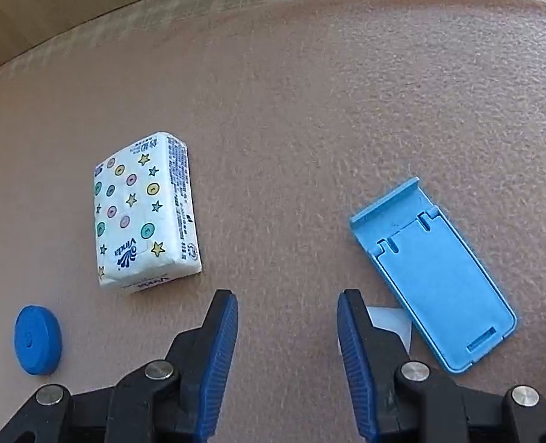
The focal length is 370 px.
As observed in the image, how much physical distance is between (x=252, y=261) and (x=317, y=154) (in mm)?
60

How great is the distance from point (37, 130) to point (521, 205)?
0.372 metres

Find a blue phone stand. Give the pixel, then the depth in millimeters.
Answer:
[438, 284], 135 millimeters

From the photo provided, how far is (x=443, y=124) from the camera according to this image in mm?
155

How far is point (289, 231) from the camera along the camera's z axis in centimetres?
17.1

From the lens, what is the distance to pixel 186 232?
17.4cm

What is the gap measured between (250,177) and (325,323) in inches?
3.19

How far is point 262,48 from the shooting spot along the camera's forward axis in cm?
20.7

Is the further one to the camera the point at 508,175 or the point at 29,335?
the point at 29,335

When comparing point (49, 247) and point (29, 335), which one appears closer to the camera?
point (29, 335)

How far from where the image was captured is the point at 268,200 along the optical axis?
179 millimetres

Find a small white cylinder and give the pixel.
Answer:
(390,321)

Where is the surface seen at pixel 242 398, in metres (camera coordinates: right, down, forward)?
(-0.015, 0.082, 0.158)

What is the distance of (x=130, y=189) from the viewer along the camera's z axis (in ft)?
0.585

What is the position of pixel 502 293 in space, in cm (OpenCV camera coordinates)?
(9.3, 3.0, 12.8)

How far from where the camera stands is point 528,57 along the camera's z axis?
0.473 feet

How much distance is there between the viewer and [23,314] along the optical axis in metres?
0.215

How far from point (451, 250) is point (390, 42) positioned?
115 mm

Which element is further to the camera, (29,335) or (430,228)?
(29,335)
